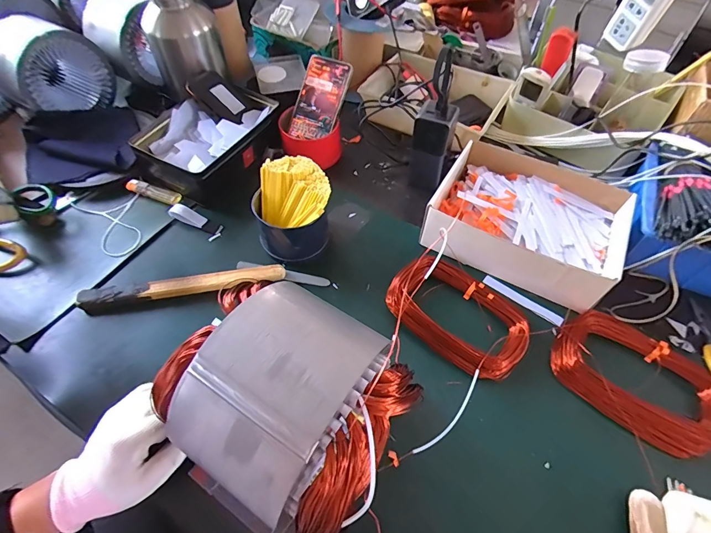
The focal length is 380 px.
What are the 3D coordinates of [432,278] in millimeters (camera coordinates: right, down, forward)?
(105, 16, 522)

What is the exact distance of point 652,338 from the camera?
479mm

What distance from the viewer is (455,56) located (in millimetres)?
826

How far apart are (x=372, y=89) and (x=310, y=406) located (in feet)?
2.172

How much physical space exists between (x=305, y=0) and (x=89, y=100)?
1.503 ft

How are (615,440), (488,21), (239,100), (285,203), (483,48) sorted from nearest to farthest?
(615,440) < (285,203) < (239,100) < (483,48) < (488,21)

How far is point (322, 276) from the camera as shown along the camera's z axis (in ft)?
1.764

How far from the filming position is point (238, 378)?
0.247 metres

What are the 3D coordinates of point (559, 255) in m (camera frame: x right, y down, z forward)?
(0.271, -0.014, 0.506)

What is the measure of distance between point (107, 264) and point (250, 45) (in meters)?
0.593

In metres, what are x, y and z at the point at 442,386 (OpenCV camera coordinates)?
(0.099, 0.137, 0.433)

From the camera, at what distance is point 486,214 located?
521 mm

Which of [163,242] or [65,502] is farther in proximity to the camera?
[163,242]

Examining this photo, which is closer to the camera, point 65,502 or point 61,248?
point 65,502

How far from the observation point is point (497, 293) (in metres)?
0.497

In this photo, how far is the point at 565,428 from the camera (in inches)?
16.42

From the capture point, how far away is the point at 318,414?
231 mm

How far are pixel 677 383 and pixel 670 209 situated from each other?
8.63 inches

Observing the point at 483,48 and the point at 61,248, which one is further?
the point at 483,48

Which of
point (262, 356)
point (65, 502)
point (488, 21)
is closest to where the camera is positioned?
point (262, 356)

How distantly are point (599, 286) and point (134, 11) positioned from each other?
32.86 inches

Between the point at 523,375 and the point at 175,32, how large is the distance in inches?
30.10

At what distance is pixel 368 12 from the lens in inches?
27.17
